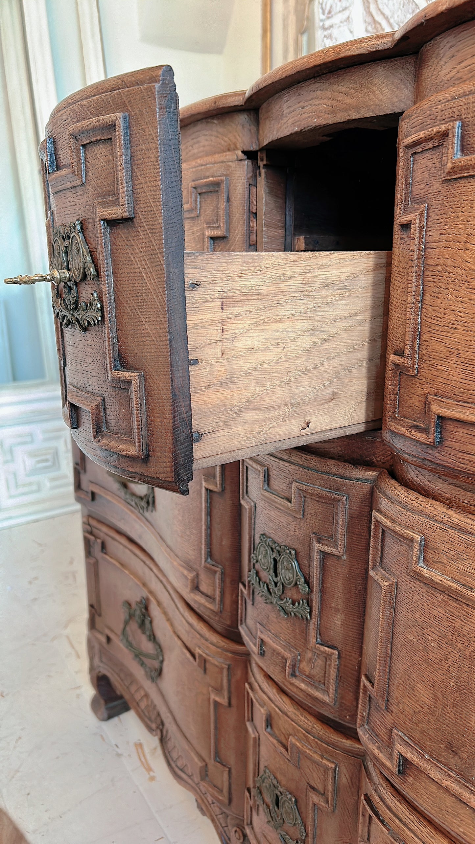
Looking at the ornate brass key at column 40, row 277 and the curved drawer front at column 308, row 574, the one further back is the curved drawer front.
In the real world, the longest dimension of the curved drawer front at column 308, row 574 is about 248 millimetres.
